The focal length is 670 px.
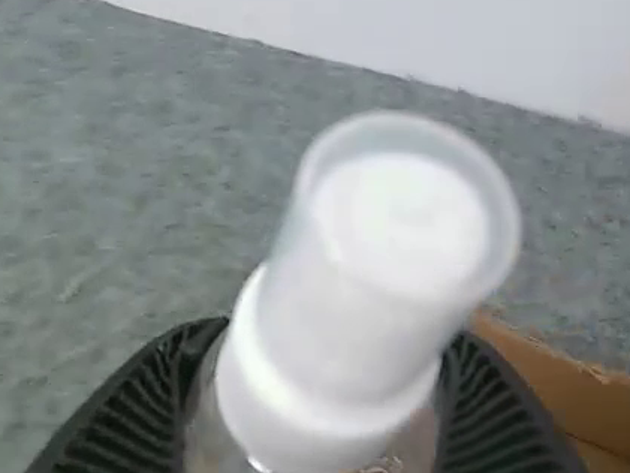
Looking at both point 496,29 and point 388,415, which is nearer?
point 388,415

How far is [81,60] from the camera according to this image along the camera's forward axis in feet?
1.412

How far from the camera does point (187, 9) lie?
46.7cm

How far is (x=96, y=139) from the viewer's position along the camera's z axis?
0.392 metres

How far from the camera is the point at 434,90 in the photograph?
0.420 metres

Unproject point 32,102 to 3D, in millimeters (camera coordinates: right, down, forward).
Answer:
(-168, -80, 409)

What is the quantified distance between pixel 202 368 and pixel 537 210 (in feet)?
0.977

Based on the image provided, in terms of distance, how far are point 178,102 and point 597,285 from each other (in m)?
0.261

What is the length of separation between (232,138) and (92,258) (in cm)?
10.3

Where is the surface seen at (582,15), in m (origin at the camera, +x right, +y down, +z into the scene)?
(0.155, -0.127, 0.377)

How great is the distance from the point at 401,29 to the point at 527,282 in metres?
0.181

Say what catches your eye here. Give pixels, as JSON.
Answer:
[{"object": "bottle", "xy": [383, 240]}]

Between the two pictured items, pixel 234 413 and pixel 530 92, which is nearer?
pixel 234 413

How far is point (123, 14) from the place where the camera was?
458 millimetres

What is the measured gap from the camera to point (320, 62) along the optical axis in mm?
431

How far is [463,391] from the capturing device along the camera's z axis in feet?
0.346

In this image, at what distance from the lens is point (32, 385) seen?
0.314 meters

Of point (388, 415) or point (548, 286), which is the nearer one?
point (388, 415)
